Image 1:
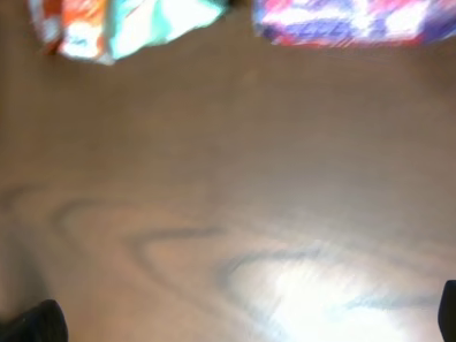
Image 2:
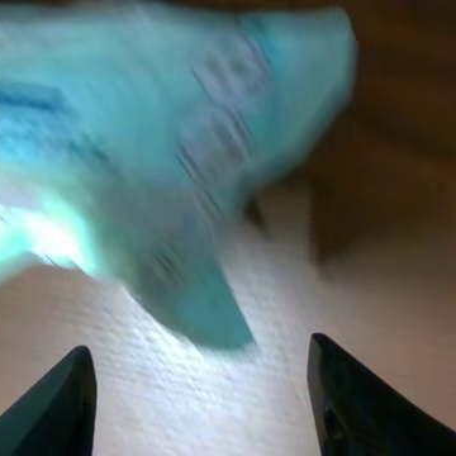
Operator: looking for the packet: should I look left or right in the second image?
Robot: Left.
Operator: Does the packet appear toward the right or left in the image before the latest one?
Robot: Right.
